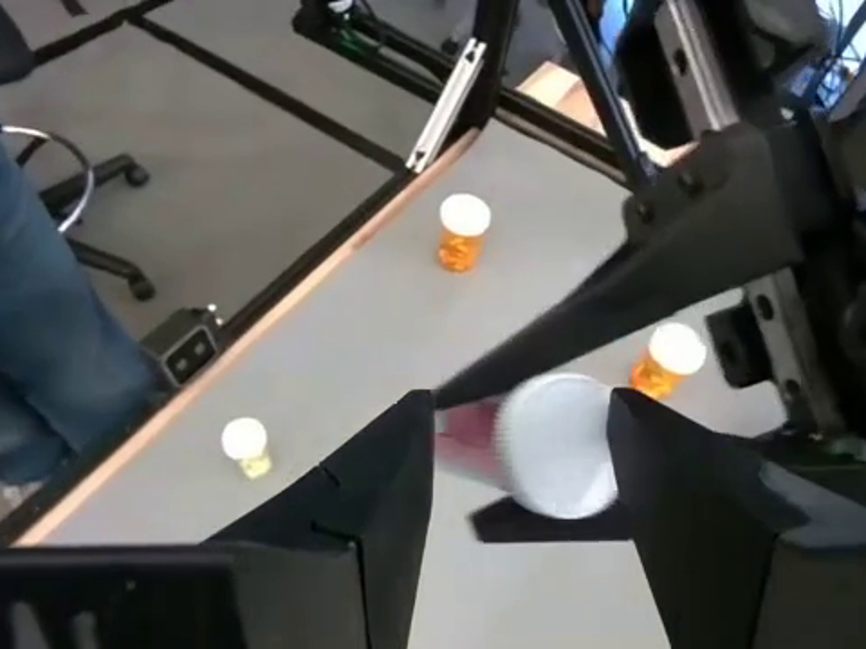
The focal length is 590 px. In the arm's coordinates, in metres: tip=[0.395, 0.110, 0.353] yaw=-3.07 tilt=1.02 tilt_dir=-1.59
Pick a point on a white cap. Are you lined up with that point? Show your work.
White cap: pixel (466, 213)
Spot straight below the gripper: (534, 421)
Gap right in the picture ≈ 0.017 m, ignoring height (the point only appears left of the landing spot because of the viewpoint)
Gap up in the picture ≈ 0.354 m
Picture right, in the arm's axes = (cos(yaw), sin(yaw)) = (cos(-3.07), sin(-3.07)) = (-0.997, -0.072)
Picture up, in the arm's axes = (-sin(yaw), cos(yaw)) = (0.072, -0.997)
Move = gap right · picture right + gap up · picture up = 0.017 · (-0.997, -0.072) + 0.354 · (0.072, -0.997) = (0.009, -0.354) m
Goal = tip + move = (0.395, 0.110) + (0.009, -0.354) = (0.404, -0.244) m
Distance to move = √(0.009² + (-0.354)²) = 0.354 m
Lined up (within 0.02 m)? 0.354 ≥ 0.02, so no
